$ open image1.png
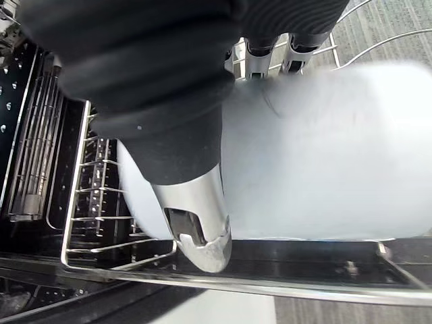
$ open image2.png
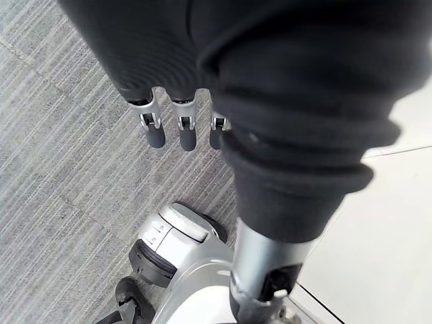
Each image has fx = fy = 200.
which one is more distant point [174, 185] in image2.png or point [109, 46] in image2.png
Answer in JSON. {"estimate": "point [174, 185] in image2.png"}
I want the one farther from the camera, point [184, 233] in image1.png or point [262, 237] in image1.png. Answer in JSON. {"estimate": "point [262, 237] in image1.png"}
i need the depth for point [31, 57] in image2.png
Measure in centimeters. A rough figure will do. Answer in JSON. {"estimate_cm": 56}
